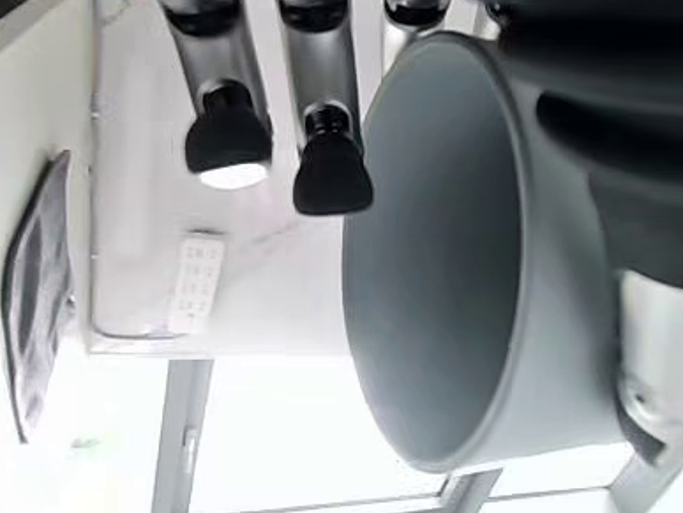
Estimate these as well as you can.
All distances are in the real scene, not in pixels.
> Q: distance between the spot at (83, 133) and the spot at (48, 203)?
Roughly 20.0 centimeters.
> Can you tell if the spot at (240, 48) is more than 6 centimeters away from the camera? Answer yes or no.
Yes
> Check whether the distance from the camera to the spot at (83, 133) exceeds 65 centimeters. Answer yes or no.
Yes
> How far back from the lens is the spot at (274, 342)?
I'd say 117.1 centimeters.
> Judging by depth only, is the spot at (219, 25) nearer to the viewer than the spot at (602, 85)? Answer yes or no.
No
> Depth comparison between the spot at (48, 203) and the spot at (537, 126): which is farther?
My answer is the spot at (48, 203).
